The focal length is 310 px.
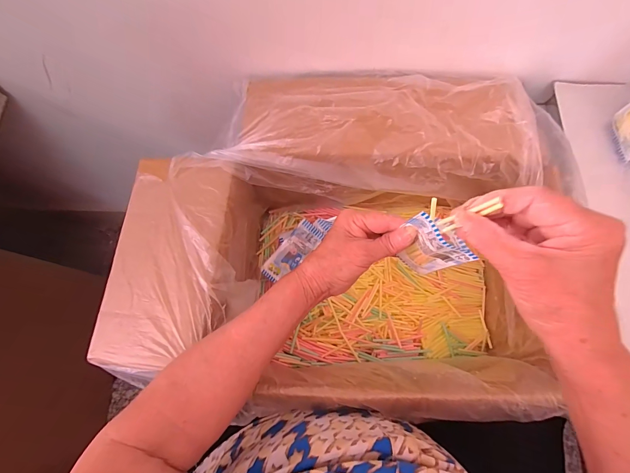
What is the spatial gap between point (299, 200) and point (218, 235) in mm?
181

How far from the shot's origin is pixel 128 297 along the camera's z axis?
0.340m

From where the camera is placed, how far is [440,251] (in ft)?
0.921

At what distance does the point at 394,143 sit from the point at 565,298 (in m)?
0.236

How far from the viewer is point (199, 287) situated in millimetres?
328

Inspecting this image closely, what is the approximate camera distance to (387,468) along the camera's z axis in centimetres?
24.8

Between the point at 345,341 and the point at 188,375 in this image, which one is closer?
the point at 188,375

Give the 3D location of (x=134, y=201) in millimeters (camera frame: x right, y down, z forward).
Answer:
(-210, -41, 364)

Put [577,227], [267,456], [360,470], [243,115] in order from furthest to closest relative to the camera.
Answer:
[243,115] → [267,456] → [360,470] → [577,227]

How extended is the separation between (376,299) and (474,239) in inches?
11.31

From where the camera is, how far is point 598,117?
406mm

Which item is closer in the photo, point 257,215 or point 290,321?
point 290,321

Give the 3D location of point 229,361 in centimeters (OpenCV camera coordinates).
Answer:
(-7.5, 11.0, 27.5)

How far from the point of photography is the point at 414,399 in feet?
1.019

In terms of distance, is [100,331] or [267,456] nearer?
[267,456]

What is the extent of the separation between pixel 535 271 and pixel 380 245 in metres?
0.133

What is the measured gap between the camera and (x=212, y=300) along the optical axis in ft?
1.076

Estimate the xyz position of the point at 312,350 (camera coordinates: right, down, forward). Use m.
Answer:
(-0.005, 0.172, 0.475)

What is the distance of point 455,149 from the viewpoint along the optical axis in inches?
14.03

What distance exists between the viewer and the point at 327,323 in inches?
19.03

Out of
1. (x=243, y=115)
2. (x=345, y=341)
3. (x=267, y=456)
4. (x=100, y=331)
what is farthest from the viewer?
(x=345, y=341)

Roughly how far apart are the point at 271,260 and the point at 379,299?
18.1cm

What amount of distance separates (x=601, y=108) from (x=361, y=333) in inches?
17.22
